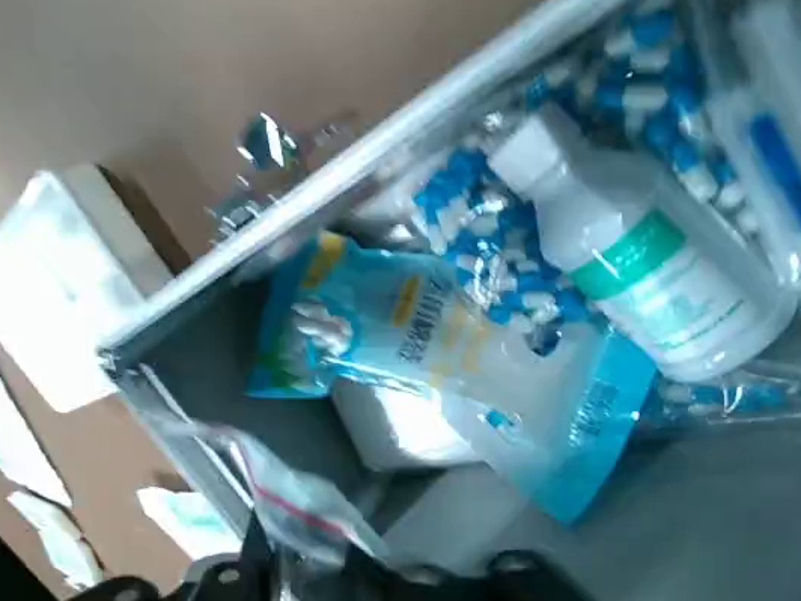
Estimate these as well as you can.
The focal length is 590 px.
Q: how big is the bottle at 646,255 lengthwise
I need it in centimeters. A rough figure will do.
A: 10 centimeters
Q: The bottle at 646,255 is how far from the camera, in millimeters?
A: 172 millimeters
